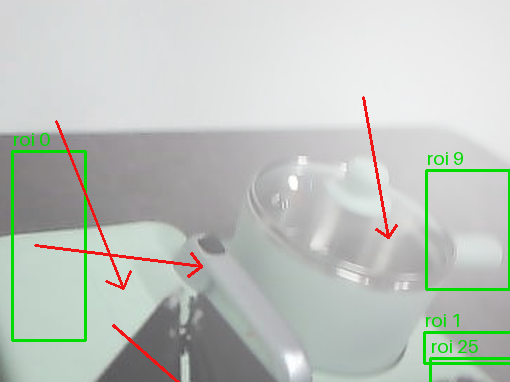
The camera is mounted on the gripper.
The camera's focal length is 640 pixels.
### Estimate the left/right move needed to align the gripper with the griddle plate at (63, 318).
Left by 7.6 cm

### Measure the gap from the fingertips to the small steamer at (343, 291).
Around 31.2 cm

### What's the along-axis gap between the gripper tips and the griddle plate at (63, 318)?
Around 22.8 cm

